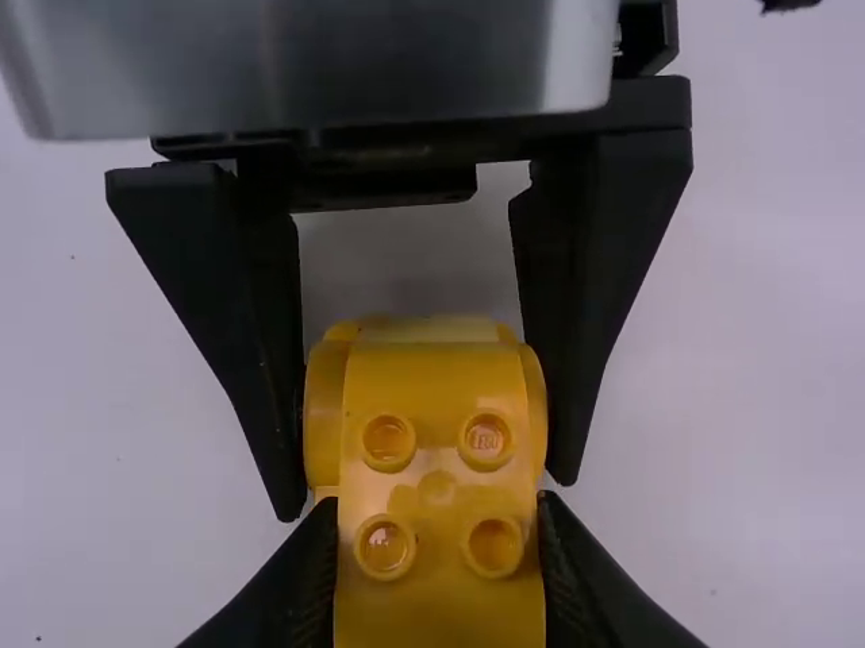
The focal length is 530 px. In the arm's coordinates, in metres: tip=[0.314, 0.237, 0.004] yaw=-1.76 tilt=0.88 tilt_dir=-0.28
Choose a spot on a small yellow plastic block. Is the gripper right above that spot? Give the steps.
Small yellow plastic block: pixel (425, 412)
Where the gripper would land: (437, 524)
Gap right in the picture ≈ -0.003 m
Gap up in the picture ≈ 0.018 m
Picture right, in the arm's axes = (cos(yaw), sin(yaw)) = (cos(-1.76), sin(-1.76)) = (-0.188, -0.982)
Picture up, in the arm's axes = (-sin(yaw), cos(yaw)) = (0.982, -0.188)
Move = gap right × picture right + gap up × picture up = -0.003 × (-0.188, -0.982) + 0.018 × (0.982, -0.188) = (0.018, 0.000) m
Target = tip + move = (0.314, 0.237) + (0.018, 0.000) = (0.332, 0.237) m
Length of the move = √(0.018² + 0.000²) = 0.018 m
Lined up (within 0.02 m)? 0.018 < 0.02, so yes
